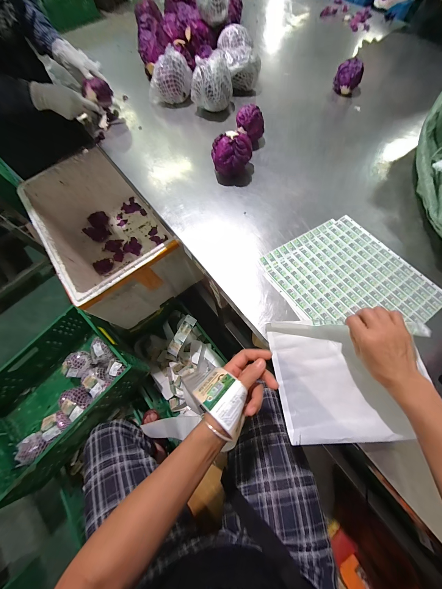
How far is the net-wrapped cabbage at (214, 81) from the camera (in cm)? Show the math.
Edge pixels: (216, 49), (212, 112)
Physical size ≈ 20.7 cm
Apparent size = √((216 - 212)² + (112 - 49)²) = 63 px
Focal length ≈ 220 px
Depth = focal length × physical size / apparent size = 220 × 20.7 / 63 = 72.3 cm
